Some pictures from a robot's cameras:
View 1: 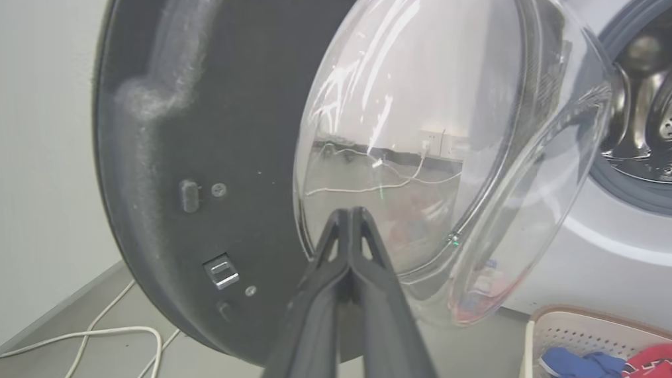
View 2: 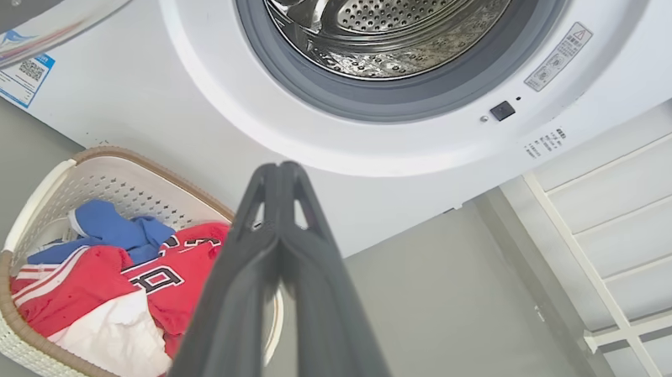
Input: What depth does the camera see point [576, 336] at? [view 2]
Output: 1830 mm
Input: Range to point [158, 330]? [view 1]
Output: 745 mm
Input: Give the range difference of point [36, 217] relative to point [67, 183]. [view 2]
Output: -57 mm
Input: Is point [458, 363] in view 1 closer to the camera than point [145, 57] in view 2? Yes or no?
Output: no
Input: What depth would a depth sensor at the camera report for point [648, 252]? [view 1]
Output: 463 mm
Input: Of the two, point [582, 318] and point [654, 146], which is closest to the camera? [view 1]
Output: point [582, 318]
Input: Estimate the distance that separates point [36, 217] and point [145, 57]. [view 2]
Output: 207 mm
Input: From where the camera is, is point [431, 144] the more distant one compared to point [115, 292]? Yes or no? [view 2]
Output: yes
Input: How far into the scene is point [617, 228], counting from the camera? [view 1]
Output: 476 mm
